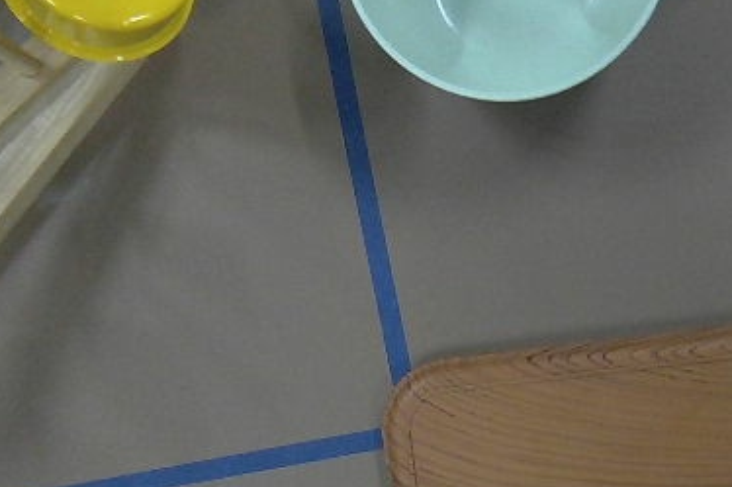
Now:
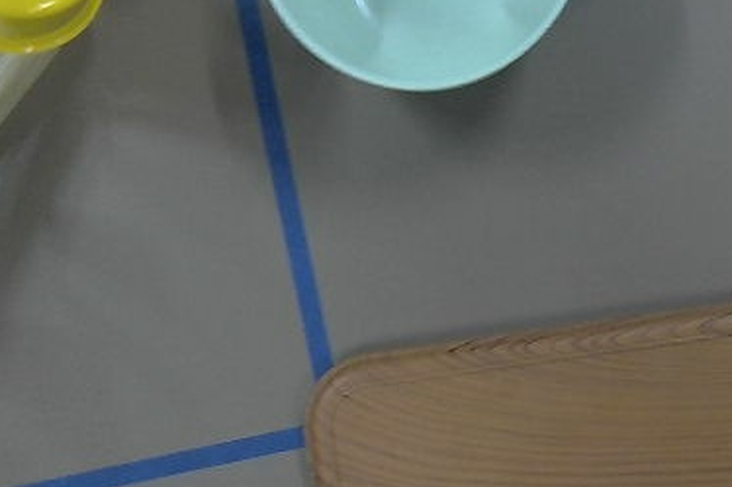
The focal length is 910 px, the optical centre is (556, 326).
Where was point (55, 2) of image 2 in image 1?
[148, 15]
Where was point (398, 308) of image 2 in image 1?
[476, 314]
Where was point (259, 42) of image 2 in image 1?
[341, 49]
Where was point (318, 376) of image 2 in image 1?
[396, 380]
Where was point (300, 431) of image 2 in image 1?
[377, 433]
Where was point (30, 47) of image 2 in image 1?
[121, 56]
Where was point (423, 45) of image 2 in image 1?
[505, 51]
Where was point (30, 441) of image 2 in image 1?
[118, 439]
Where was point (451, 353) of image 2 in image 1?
[528, 360]
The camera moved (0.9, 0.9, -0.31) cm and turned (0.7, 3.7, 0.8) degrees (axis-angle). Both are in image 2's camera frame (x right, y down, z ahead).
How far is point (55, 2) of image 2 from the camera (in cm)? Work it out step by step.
In image 1: (148, 15)
Lens distortion: small
Corrected for the turn = (148, 15) rotated by (-0.7, -3.7, -0.8) degrees = (73, 24)
Shift in y = 24 - 2 = 22 px
Pixels from centre = 24 - 326 = -302 px
Depth = (focal length · move down - pixels from centre · move ahead) / shift = (910 · 0.9 - (-302) · (-0.31)) / 22 = (819 - 93.62) / 22 = 725.38 / 22 = 33.0 cm
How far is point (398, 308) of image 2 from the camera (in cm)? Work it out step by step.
In image 1: (476, 314)
Lens distortion: small
Corrected for the turn = (476, 314) rotated by (-0.7, -3.7, -0.8) degrees = (416, 327)
Shift in y = 327 - 308 = 19 px
Pixels from centre = 327 - 326 = 1 px
Depth = (focal length · move down - pixels from centre · move ahead) / shift = (910 · 0.9 - 1 · (-0.31)) / 19 = (819 - (-0.31)) / 19 = 819.31 / 19 = 43.1 cm
